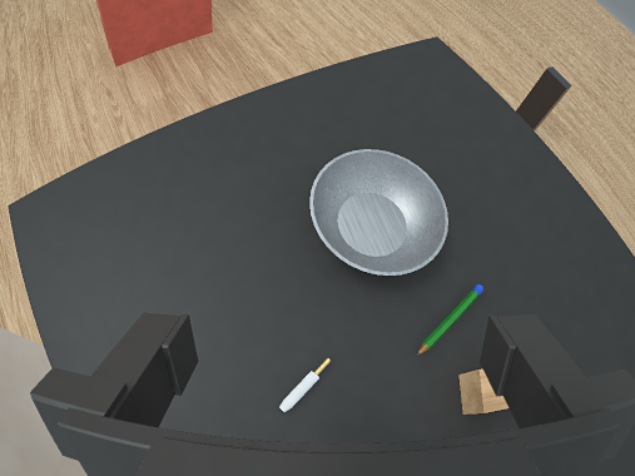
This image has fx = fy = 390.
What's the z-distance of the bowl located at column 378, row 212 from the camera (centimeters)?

It's 38.1cm away.

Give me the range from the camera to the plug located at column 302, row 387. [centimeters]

The depth is 29.7cm.

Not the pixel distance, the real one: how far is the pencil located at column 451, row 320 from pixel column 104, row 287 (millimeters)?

Roughly 316mm.

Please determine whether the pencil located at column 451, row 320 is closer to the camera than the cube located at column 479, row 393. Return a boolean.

False

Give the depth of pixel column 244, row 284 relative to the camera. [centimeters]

Estimated at 33.6cm.

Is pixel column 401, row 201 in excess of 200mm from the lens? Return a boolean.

True

